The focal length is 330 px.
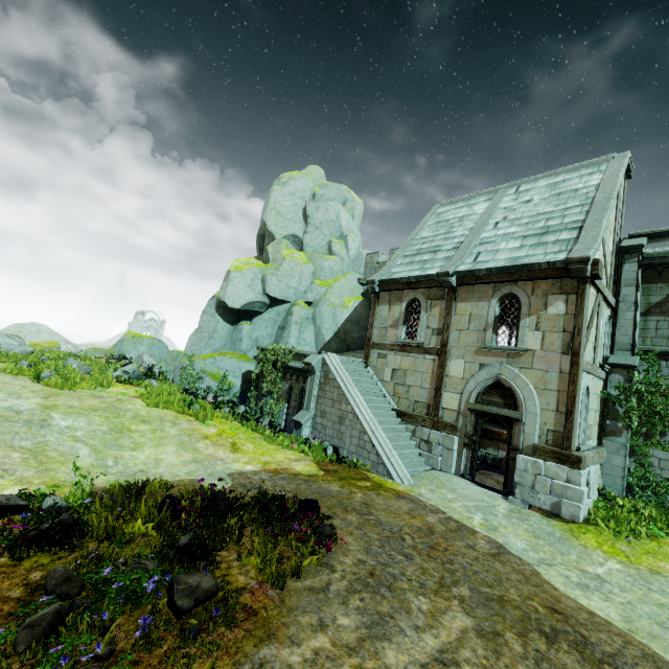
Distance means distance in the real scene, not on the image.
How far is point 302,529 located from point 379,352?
32.0 feet

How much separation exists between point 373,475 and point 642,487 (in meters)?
9.22

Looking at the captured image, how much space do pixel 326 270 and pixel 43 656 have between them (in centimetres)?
2132

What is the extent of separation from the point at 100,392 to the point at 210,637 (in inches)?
431

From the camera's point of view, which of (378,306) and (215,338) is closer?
(378,306)

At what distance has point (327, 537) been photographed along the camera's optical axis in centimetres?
646

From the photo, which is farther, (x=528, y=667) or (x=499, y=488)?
(x=499, y=488)

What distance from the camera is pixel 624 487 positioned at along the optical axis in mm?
11453

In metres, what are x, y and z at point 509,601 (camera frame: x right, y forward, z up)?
(2.87, 5.48, -4.38)

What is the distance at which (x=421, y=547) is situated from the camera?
22.3 ft

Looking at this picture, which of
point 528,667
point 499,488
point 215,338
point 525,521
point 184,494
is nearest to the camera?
point 528,667

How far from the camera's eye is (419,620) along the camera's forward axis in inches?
187

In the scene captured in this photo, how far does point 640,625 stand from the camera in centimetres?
540

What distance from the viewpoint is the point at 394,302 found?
15.4m

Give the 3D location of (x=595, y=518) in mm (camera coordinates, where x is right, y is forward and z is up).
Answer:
(7084, 9086, -5011)

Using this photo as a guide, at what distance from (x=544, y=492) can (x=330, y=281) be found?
650 inches

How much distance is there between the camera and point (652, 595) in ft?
20.9

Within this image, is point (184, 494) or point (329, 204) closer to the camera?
point (184, 494)

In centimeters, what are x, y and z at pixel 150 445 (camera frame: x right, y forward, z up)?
(-545, 988, -329)

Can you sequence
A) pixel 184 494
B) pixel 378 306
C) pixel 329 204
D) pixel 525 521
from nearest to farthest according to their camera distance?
pixel 184 494, pixel 525 521, pixel 378 306, pixel 329 204

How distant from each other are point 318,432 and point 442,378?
5.41 m

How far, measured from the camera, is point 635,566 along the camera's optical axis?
7.46 m

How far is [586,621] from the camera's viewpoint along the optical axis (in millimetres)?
5289
